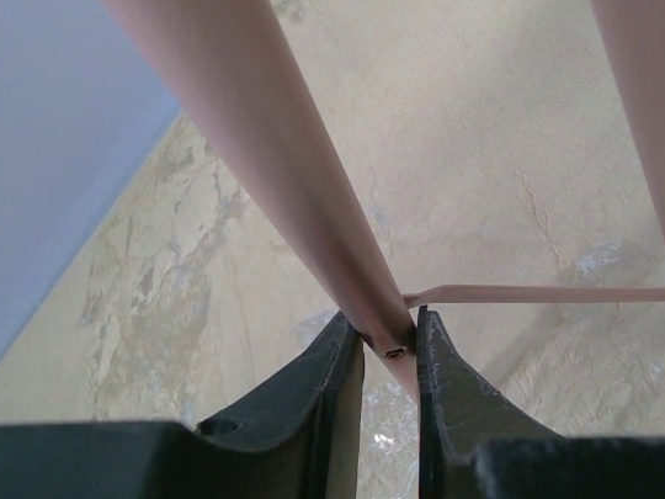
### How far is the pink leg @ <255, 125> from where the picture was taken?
around 2.8 in

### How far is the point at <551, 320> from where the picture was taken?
around 10.1 in

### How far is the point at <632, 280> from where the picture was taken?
around 9.3 in

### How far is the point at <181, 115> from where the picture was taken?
around 18.8 in

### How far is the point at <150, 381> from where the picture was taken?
around 16.1 in

